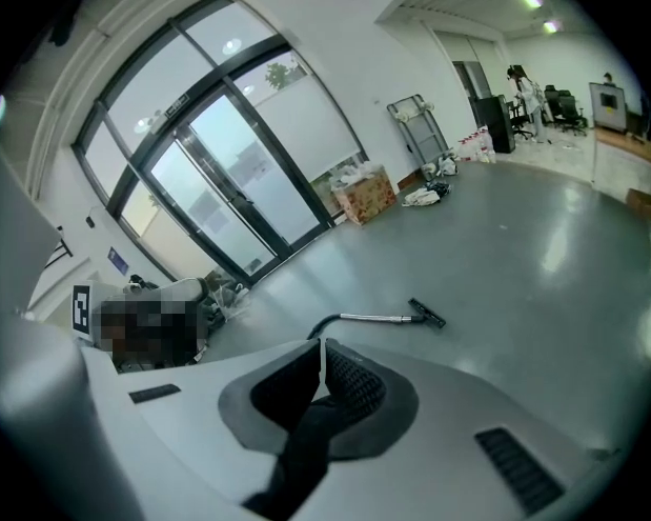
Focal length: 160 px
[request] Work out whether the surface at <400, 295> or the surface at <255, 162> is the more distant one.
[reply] The surface at <255, 162>.
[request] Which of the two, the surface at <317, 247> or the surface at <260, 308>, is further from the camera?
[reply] The surface at <317, 247>.
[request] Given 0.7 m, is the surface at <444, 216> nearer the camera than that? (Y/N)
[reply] N.
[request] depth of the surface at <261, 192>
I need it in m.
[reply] ~1.89 m.
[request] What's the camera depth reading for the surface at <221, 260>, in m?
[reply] ~2.06 m.
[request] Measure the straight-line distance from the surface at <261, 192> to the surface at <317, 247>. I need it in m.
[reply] ~1.04 m.
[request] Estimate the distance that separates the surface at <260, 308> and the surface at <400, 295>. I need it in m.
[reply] ~1.53 m.
